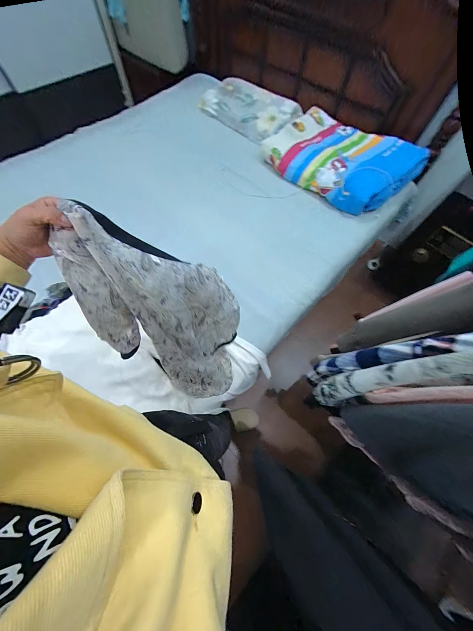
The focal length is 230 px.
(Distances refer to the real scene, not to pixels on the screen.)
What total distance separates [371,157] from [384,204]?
25.1 centimetres

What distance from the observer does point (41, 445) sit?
158 millimetres

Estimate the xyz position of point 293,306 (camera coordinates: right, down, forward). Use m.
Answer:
(0.255, -0.040, 1.043)

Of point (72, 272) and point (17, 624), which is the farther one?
point (72, 272)

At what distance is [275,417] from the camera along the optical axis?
57.70 inches

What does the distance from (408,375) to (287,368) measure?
1276 millimetres

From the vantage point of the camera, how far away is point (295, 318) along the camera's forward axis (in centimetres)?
103.5

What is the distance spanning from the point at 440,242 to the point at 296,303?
3.035ft

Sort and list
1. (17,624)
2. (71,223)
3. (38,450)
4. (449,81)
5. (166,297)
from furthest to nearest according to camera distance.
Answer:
1. (449,81)
2. (166,297)
3. (71,223)
4. (38,450)
5. (17,624)

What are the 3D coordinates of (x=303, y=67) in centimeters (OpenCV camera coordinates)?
(39.3, -146.1, 136.8)

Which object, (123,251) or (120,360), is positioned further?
(120,360)

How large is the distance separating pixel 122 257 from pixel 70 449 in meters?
0.319

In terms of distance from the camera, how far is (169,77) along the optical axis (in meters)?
1.565

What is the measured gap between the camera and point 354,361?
457mm

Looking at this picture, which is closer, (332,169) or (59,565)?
(59,565)

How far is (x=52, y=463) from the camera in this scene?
0.162m

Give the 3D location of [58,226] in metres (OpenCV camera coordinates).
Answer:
(-0.259, -0.130, 0.338)

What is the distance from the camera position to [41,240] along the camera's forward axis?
346mm

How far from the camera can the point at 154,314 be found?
54.7 centimetres

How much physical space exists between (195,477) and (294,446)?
1382 millimetres

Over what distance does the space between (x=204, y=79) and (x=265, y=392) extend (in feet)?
6.721

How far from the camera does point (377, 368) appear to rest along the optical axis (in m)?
0.392

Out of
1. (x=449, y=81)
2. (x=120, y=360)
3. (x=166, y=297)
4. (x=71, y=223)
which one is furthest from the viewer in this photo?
(x=449, y=81)
